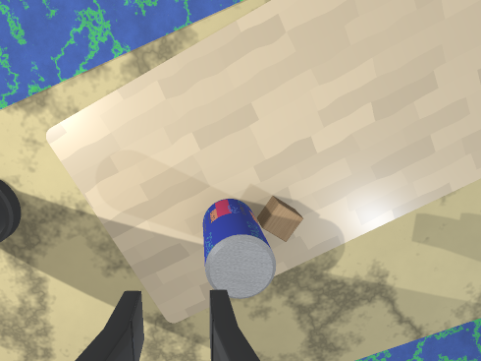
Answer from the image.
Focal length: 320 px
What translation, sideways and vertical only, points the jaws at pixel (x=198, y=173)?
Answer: 1.0cm to the right and 0.6cm up
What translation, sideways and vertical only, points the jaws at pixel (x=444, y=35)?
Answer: 28.3cm to the right and 16.0cm up
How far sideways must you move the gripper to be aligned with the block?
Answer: 10.3cm to the right
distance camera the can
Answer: Roughly 28.9cm
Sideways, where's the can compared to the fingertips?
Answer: 4.3cm to the right
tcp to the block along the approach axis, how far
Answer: Roughly 23.5cm
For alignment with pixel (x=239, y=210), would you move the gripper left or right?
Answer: Right
